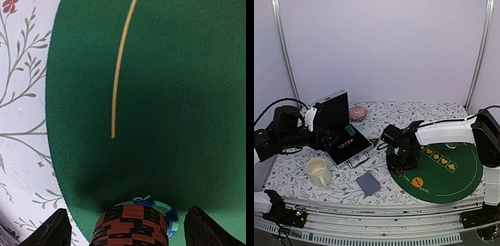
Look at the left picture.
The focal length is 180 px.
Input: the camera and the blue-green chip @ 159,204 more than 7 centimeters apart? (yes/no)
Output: yes
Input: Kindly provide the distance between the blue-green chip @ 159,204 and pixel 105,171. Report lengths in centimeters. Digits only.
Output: 3.6
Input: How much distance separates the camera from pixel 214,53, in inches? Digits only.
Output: 3.0
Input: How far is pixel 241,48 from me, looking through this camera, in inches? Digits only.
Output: 2.9
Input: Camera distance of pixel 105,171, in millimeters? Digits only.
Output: 96
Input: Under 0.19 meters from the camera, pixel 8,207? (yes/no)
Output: yes
